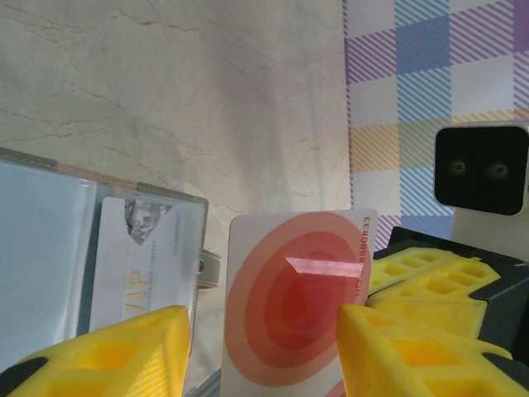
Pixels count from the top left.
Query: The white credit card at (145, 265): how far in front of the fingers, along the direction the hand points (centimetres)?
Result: Roughly 7.1 cm.
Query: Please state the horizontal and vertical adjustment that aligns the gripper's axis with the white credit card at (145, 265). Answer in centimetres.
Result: Move 6.1 cm left and 3.4 cm down.
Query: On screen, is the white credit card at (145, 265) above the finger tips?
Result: Yes.
